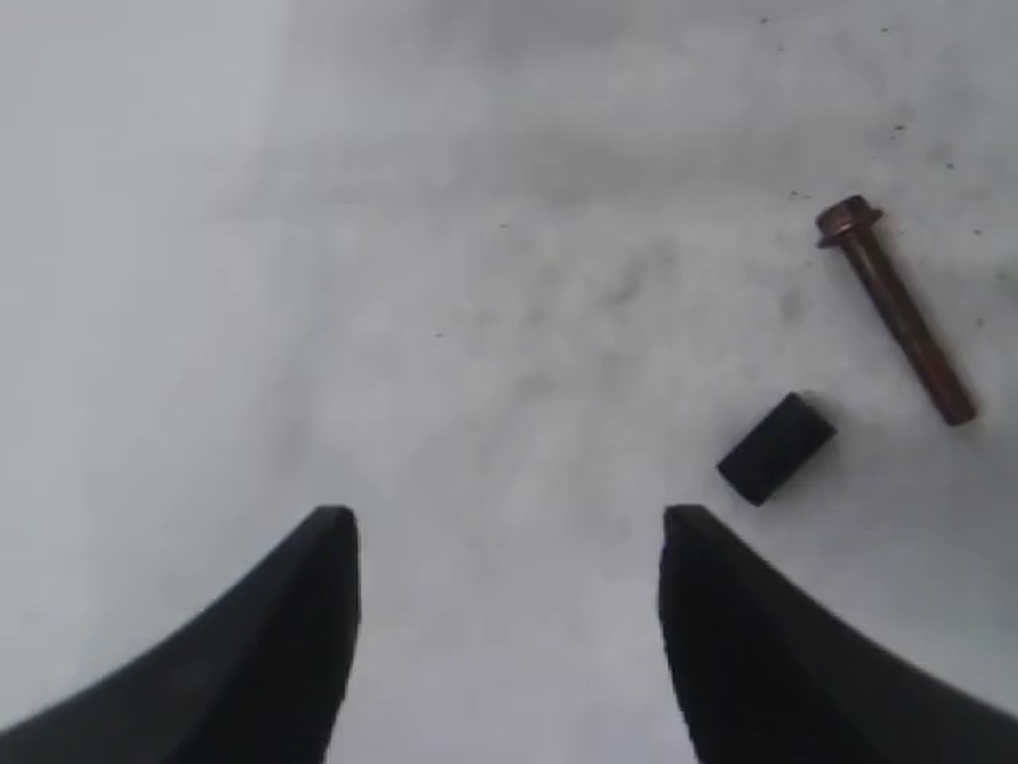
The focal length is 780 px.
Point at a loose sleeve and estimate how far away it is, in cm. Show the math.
Pixel: (777, 449)
Edge pixels: (735, 490), (816, 409)
Apparent span = sqrt((816 - 735)^2 + (490 - 409)^2) = 115 px
Actual span: about 3.4 cm
Distance from the camera = focal length * actual span / apparent span = 780 * 3.4 / 115 = 23.1 cm
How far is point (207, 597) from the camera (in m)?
0.33
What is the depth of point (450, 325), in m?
0.30
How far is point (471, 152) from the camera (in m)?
0.30
